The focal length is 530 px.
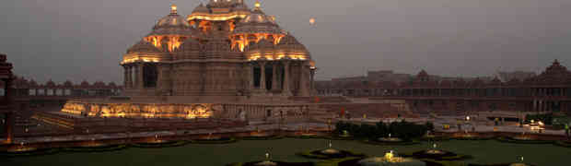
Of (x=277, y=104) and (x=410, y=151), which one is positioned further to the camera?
(x=277, y=104)

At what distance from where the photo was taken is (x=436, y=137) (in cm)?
3550

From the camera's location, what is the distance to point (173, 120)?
46.1 m

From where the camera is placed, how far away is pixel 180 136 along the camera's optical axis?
34094 millimetres

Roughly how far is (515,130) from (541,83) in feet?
112

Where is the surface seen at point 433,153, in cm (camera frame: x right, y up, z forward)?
(748, -357, 2689)

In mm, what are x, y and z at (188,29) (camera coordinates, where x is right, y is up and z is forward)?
(-13599, 7412, 74375)

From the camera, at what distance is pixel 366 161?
2205cm

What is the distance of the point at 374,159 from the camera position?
22.0m

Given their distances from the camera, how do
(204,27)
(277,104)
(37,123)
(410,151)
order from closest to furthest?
(410,151) → (277,104) → (37,123) → (204,27)

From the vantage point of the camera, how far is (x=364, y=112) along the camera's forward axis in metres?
54.8

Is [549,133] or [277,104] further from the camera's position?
[277,104]

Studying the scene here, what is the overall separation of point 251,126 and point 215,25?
3470cm

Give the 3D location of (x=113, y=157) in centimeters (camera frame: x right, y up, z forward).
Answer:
(-877, -379, 2714)

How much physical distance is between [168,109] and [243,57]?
12.5 meters

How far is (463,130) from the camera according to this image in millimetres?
40906

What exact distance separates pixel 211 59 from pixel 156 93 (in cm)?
923

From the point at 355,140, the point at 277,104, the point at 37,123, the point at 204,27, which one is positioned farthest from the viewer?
the point at 204,27

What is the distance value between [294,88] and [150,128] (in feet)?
95.8

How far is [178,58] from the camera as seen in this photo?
66.9m

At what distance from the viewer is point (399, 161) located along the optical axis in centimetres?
2072

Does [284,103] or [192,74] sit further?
[192,74]

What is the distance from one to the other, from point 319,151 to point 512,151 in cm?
1100
